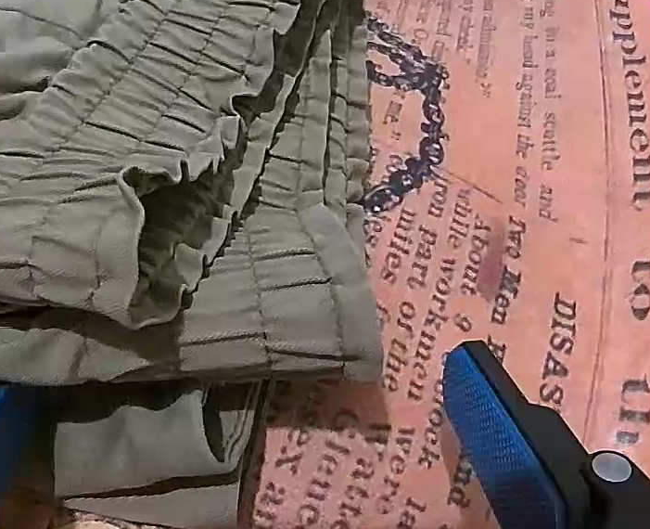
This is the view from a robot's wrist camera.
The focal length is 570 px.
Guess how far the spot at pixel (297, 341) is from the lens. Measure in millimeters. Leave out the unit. 112
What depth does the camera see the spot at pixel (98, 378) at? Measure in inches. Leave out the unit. 4.0
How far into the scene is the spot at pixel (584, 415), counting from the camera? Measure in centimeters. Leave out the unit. 16.1
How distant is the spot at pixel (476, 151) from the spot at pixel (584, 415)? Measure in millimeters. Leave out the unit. 105
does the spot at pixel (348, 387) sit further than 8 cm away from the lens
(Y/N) Y
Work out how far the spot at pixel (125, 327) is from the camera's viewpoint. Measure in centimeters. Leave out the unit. 10.4
